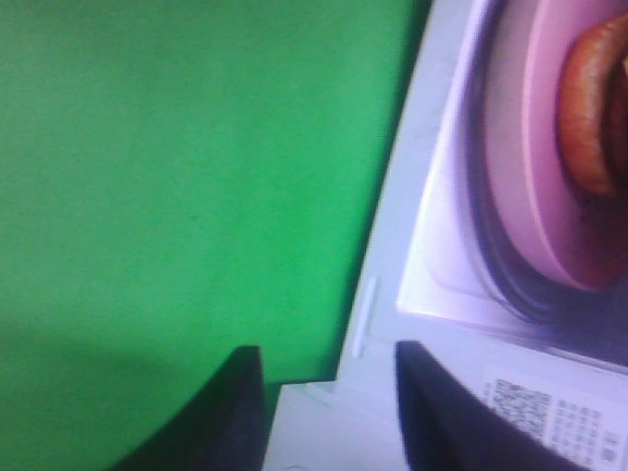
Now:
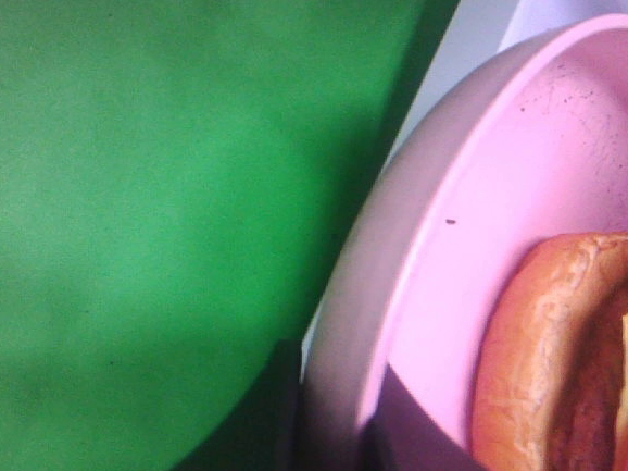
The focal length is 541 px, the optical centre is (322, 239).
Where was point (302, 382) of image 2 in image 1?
on the gripper
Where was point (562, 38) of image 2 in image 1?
out of view
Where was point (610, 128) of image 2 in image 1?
out of view
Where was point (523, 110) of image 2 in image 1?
out of view
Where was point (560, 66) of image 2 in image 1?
out of view
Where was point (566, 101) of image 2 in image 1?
out of view
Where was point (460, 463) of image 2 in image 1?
on the gripper
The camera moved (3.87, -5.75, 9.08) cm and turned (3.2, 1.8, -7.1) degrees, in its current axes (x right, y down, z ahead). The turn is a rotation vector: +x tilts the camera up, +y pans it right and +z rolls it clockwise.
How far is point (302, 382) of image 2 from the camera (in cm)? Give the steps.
In image 1: it moves with the camera, so can't triangulate
Depth ≈ 9.8 cm
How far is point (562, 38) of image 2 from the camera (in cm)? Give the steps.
In image 1: out of view, so can't triangulate
Depth ≈ 10.1 cm
